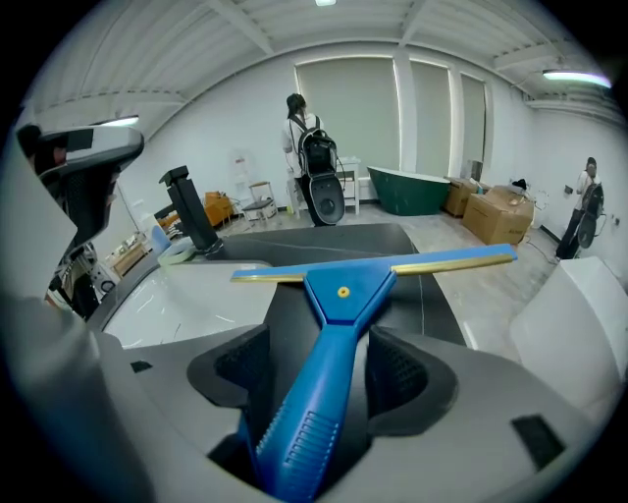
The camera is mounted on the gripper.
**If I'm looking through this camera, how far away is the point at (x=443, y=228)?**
About 73.3 in

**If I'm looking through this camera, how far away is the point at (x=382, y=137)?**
About 90.7 in

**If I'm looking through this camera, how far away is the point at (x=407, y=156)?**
About 91.4 in

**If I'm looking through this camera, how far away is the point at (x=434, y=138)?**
About 81.3 in

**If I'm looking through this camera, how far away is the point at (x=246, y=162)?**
About 105.4 in

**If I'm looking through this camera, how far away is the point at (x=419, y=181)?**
About 71.7 in

